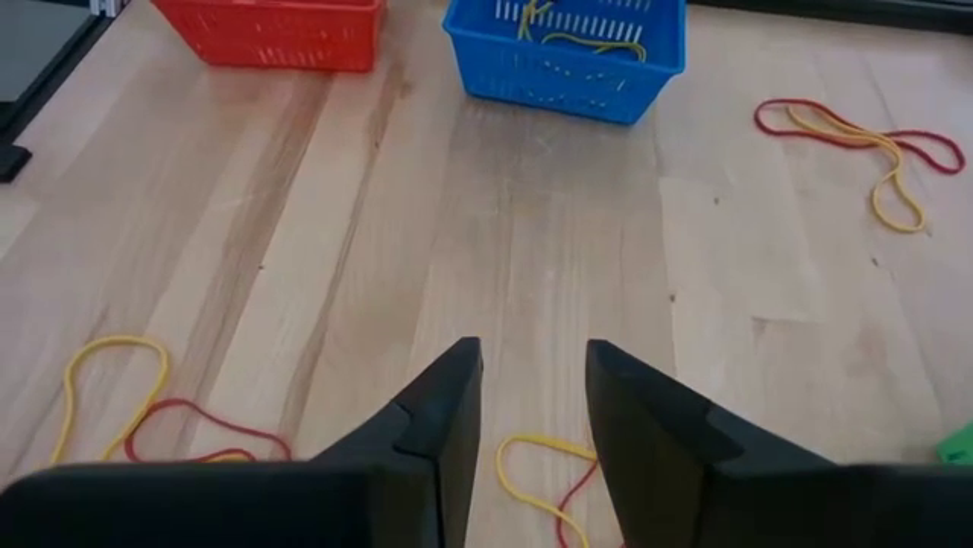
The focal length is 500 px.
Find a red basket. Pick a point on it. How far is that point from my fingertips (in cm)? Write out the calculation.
Where the fingertips would meet: pixel (537, 360), depth ≈ 10.9 cm
Red basket: pixel (240, 32), depth ≈ 33.0 cm
Forward = object depth - fingertip depth = 33.0 - 10.9 = 22.1 cm
Right of the fingertips ≈ -17.8 cm
Down from the fingertips ≈ -18.2 cm
Straight-line distance = √(forward² + right² + down²) = √(22.1² + (-17.8)² + (-18.2)²) = 33.7 cm
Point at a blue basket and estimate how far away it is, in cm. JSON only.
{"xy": [566, 78], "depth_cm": 32.0}
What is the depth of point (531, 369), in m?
0.258
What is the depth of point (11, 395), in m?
0.235
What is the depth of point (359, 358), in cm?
25.5
